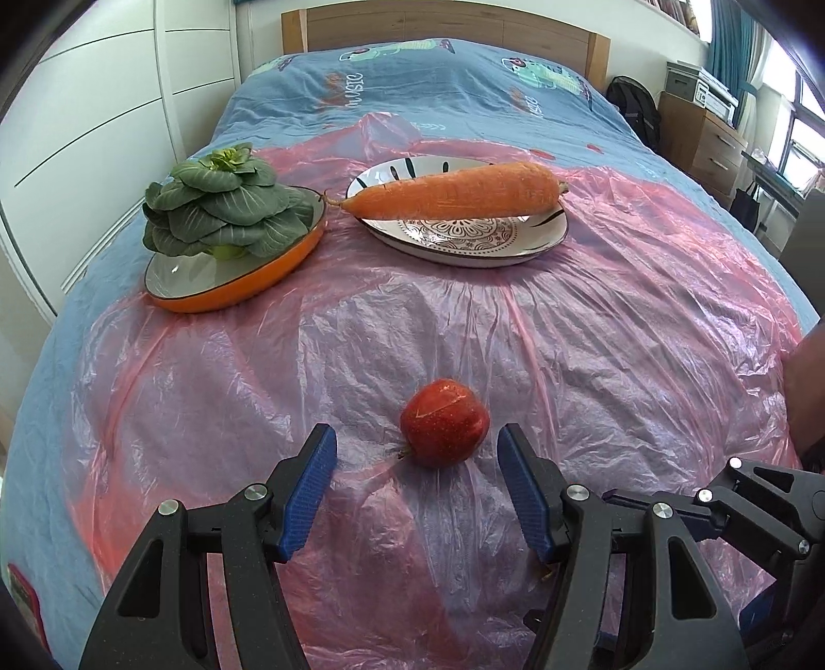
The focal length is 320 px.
Ignore everything else; how wide is the red apple? (in centimeters) A rough figure will do.
=> 3 centimetres.
Which of these two is further from the camera: the orange plate at (247, 273), the blue bedspread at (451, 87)?
=> The blue bedspread.
What depth does the camera see the red apple at? (in centimeters) A rough figure will do.
=> 12 centimetres.
